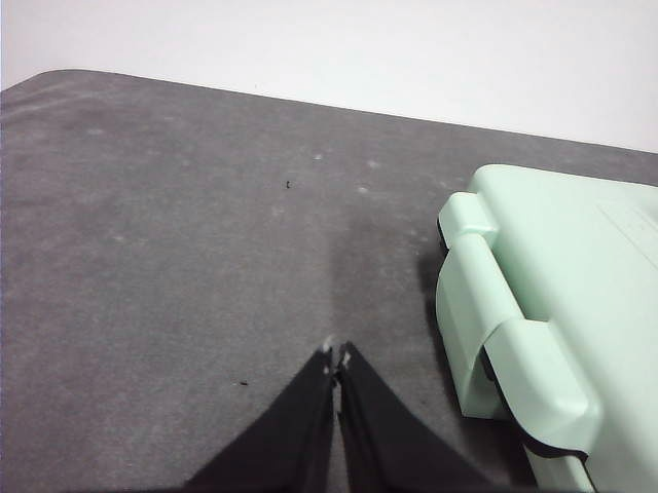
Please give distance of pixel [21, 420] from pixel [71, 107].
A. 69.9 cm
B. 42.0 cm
B
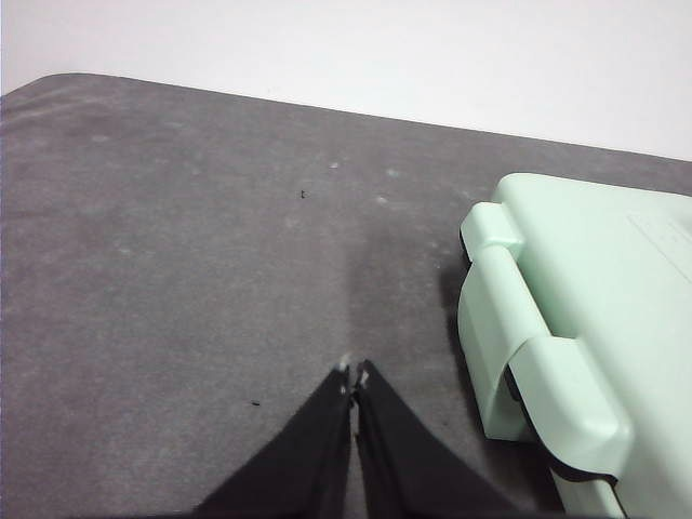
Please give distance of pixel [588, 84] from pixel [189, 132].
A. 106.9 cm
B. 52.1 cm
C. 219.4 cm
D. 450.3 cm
B
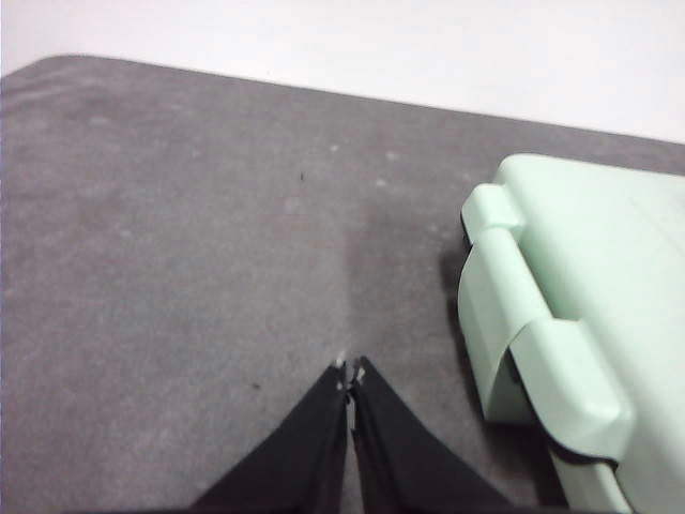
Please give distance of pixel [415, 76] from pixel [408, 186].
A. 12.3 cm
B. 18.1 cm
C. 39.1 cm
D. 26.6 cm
D
